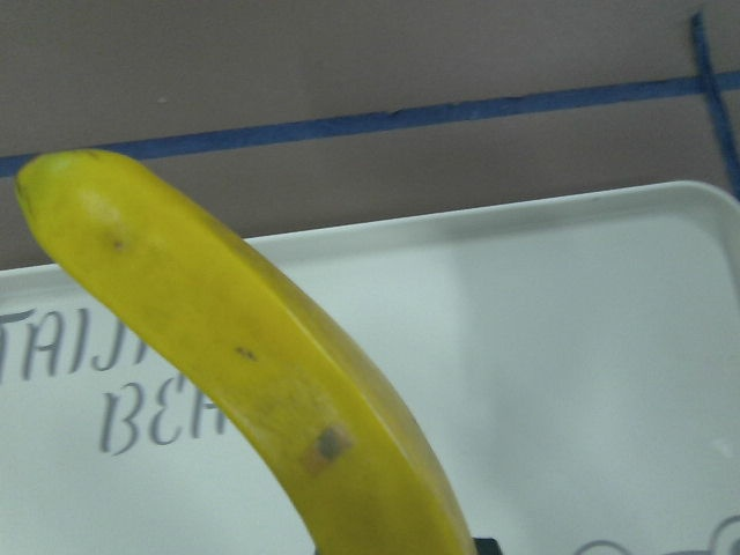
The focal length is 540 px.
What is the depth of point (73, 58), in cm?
25.8
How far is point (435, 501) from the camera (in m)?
0.11
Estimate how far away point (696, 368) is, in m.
0.26
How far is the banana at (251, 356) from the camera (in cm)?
10.9
